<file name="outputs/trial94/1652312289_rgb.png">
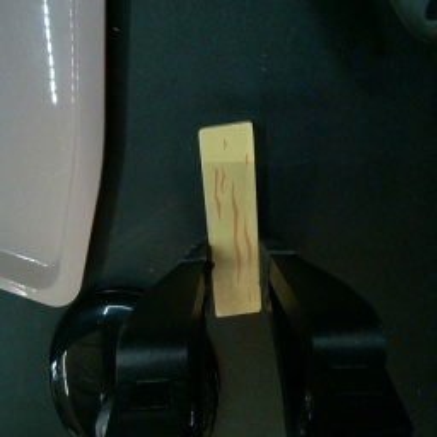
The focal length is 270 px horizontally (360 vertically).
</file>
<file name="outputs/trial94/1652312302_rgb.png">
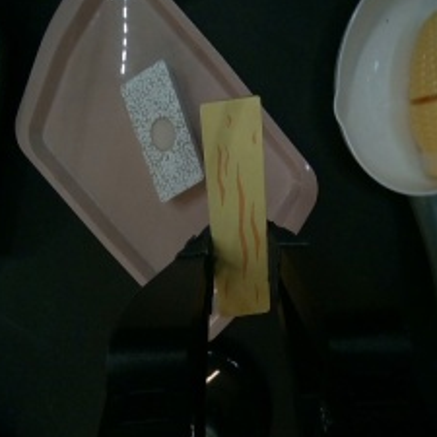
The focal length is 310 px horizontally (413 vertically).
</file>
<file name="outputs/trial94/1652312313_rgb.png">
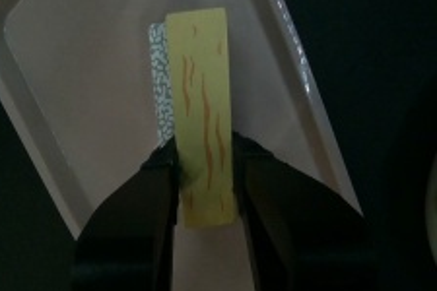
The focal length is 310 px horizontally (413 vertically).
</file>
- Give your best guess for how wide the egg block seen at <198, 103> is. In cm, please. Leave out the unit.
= 2.2
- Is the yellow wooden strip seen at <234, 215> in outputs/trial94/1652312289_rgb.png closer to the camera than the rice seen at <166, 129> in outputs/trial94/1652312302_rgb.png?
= yes
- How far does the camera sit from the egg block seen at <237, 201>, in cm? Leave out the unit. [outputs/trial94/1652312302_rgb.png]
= 12.4
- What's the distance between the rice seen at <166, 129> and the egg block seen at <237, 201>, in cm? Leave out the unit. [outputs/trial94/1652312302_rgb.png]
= 11.1
